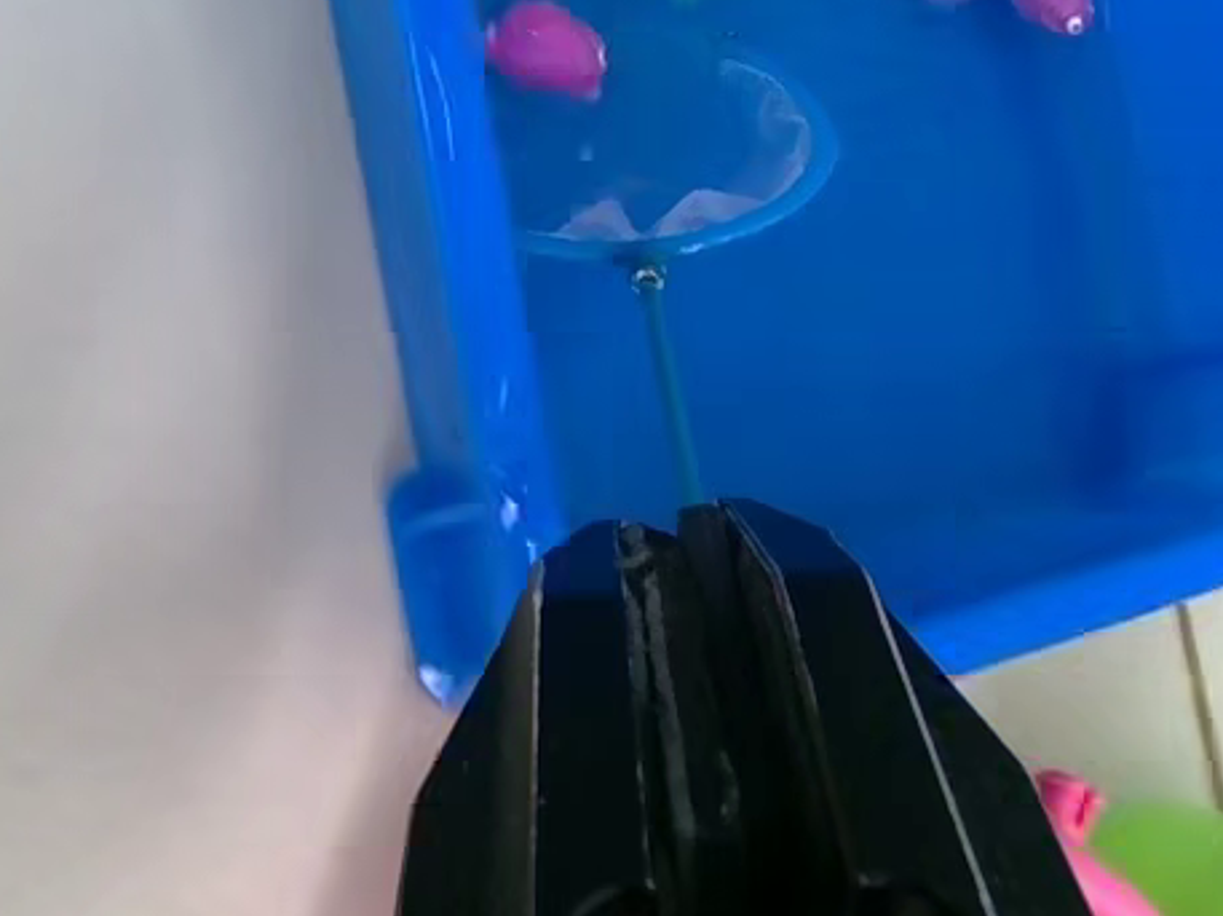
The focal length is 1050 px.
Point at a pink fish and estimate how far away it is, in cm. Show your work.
Position in the image: (541, 46)
Opposite edges: (532, 90), (560, 6)
Span in pixels = √((560 - 532)² + (90 - 6)²) = 89 px
Real span ≈ 1.7 cm
Distance = focal length × real span / span in pixels = 1050 × 1.7 / 89 = 20.1 cm
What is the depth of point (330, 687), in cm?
18.5
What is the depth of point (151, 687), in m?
0.17
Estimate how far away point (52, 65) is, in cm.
18.3
